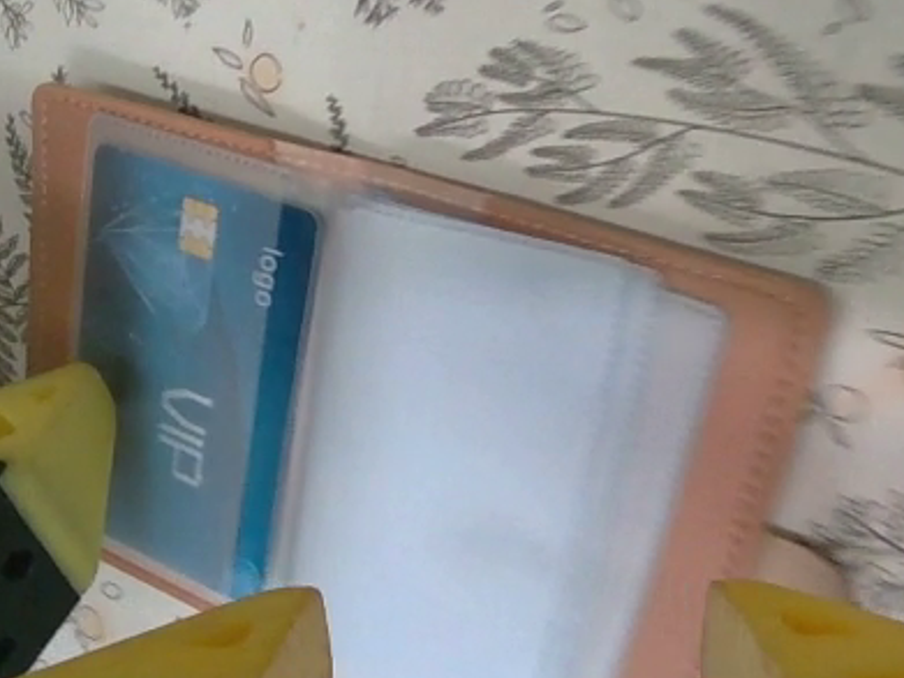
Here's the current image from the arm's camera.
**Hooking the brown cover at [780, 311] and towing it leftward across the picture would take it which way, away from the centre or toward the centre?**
toward the centre

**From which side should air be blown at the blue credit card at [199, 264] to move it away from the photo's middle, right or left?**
right

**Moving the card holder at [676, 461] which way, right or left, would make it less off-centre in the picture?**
left

